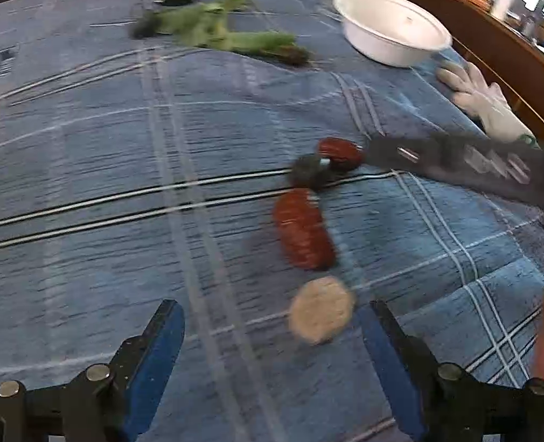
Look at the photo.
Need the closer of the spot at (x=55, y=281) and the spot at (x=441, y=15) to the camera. spot at (x=55, y=281)
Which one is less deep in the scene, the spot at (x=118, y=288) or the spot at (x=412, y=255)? spot at (x=118, y=288)
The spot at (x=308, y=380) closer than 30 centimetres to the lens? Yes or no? Yes
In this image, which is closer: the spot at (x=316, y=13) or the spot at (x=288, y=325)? spot at (x=288, y=325)
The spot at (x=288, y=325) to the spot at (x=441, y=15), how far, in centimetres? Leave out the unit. 95.8
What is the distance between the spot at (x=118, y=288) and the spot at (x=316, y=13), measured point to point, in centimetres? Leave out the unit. 45.1
